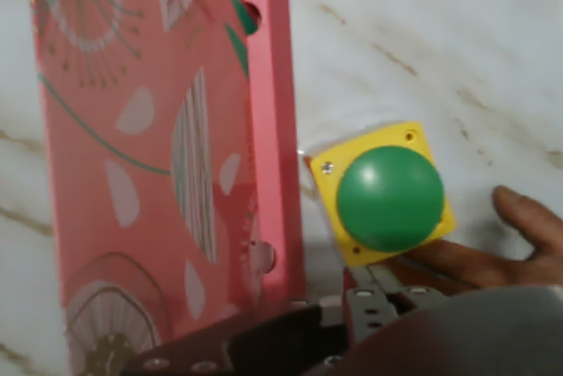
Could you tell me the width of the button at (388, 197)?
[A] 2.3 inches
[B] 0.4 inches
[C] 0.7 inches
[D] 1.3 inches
A

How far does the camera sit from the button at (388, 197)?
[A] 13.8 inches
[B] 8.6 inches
A

